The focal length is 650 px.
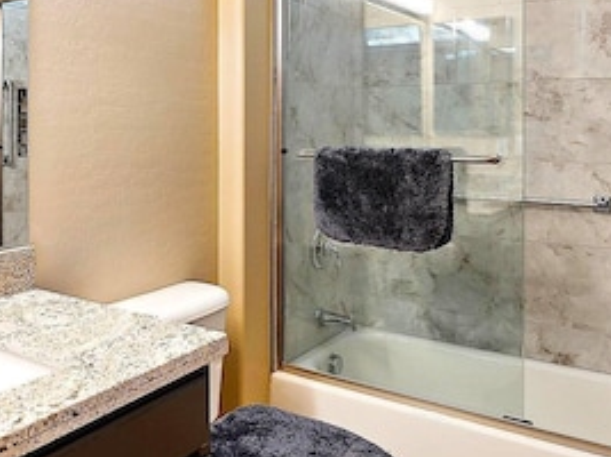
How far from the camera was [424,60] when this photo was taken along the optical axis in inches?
95.7

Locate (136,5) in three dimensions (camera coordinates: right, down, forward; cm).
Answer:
(-46, -61, 167)

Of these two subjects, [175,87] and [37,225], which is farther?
[175,87]

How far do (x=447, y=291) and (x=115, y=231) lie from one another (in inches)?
53.0

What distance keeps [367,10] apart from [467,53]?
38 cm

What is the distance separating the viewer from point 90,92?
155 centimetres

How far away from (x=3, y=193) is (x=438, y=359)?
5.50 feet

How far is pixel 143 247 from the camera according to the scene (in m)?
1.81

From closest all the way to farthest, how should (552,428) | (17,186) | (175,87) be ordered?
1. (17,186)
2. (175,87)
3. (552,428)

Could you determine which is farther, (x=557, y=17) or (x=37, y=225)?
(x=557, y=17)

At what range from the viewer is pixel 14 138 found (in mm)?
1345

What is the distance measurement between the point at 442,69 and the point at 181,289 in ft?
4.06

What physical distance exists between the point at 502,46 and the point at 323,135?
691 millimetres

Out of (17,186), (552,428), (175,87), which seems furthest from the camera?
(552,428)

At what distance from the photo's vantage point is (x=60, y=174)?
1.49 meters

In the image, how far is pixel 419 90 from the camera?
96.2 inches

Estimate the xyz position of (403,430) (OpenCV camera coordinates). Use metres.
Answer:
(0.27, 0.59, 2.20)

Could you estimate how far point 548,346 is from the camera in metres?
2.68

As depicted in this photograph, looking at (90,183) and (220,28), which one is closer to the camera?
(90,183)

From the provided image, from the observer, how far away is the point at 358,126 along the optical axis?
2454 mm

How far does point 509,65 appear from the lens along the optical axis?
7.93 feet

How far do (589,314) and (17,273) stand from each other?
205cm

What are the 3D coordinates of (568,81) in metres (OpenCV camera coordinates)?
(0.91, -0.54, 2.52)
